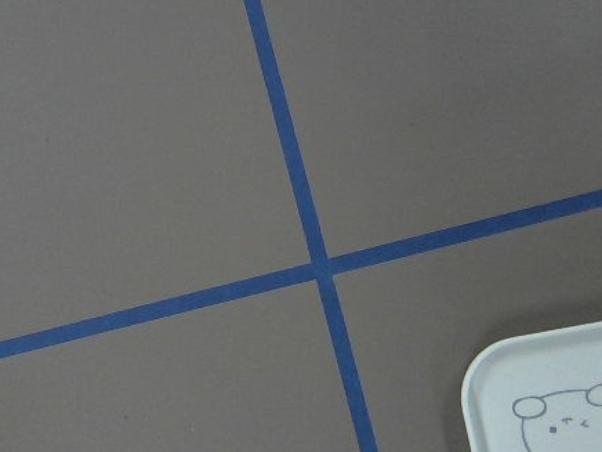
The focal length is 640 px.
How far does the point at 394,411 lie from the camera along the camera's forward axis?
375 mm

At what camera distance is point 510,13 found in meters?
0.389

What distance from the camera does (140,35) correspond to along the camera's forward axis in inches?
15.42

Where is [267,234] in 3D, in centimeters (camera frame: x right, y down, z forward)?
(-2.0, 0.5, 38.3)

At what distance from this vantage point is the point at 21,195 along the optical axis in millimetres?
387

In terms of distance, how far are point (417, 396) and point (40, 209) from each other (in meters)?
0.251

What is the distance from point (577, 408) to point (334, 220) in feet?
0.562

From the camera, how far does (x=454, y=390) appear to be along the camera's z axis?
37.5cm

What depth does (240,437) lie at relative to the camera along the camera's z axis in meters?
0.375

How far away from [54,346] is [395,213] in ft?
0.719

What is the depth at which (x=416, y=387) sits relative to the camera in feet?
1.232

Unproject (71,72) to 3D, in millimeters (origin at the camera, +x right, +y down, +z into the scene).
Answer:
(-143, -96, 391)

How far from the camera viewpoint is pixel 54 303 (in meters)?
0.383

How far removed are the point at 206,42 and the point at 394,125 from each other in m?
0.125

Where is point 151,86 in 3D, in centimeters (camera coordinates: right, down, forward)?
(-9.2, -8.6, 38.9)

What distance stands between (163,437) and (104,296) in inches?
3.56

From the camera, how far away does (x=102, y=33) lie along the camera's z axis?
392 millimetres

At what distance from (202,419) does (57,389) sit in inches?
3.53
